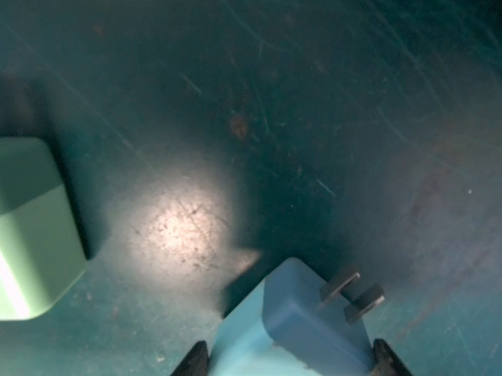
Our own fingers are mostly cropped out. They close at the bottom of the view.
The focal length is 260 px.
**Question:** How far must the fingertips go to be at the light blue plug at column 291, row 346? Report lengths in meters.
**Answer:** Roughly 0.022m.

